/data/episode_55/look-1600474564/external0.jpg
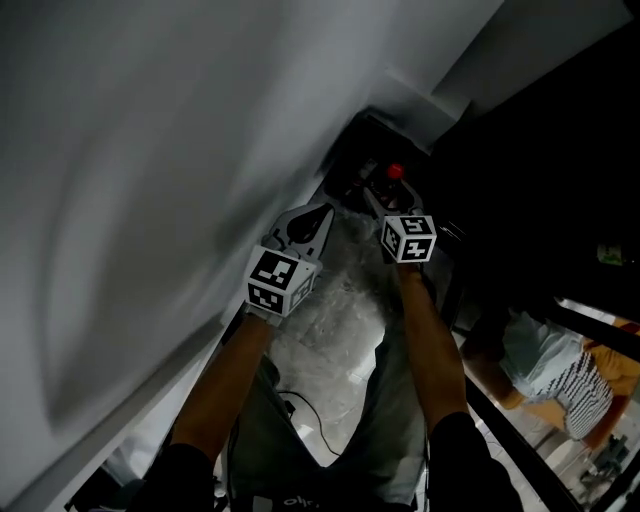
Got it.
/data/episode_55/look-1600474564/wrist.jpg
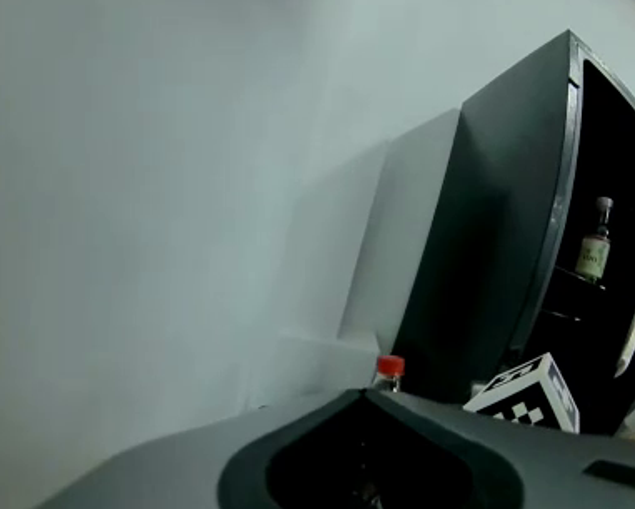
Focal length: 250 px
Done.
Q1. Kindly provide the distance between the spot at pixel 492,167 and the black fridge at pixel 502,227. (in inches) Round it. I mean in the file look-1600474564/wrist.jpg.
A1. About 5 inches, straight-line.

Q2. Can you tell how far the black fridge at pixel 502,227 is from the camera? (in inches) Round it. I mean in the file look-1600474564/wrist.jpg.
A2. Approximately 13 inches.

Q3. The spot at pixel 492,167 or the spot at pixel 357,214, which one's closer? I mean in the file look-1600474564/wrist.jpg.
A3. The spot at pixel 492,167 is closer.

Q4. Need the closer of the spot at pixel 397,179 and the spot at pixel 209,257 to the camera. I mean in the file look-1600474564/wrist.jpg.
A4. The spot at pixel 209,257 is closer.

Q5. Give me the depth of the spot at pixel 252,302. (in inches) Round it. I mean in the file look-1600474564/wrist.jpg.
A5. Roughly 20 inches from the viewpoint.

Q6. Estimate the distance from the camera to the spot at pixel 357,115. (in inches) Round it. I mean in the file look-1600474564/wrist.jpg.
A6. The spot at pixel 357,115 sits about 19 inches away.

